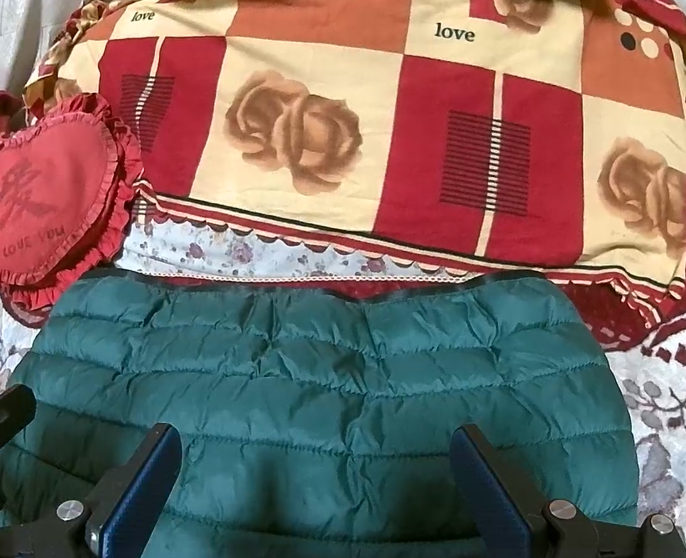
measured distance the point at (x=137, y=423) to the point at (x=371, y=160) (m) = 0.422
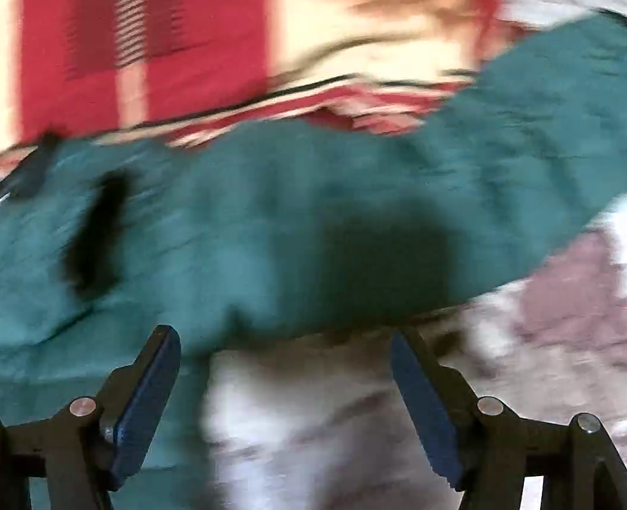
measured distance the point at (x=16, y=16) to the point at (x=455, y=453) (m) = 0.459
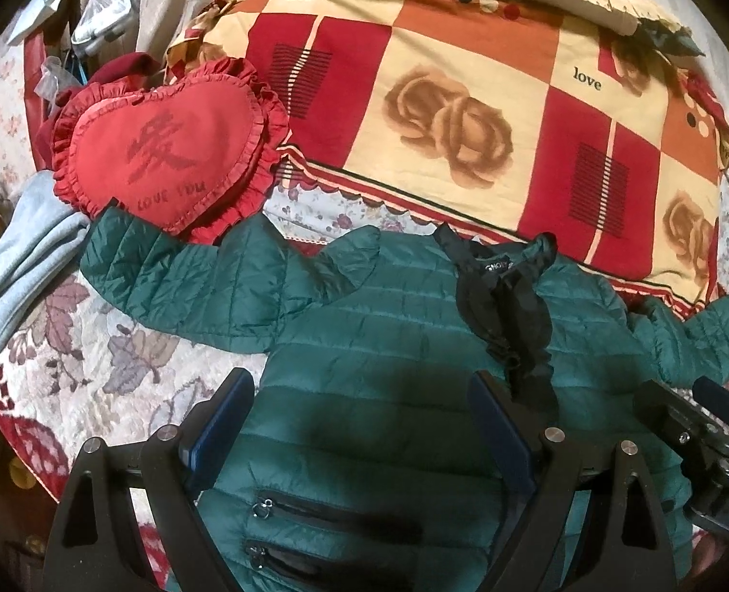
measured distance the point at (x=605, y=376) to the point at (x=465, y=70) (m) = 0.451
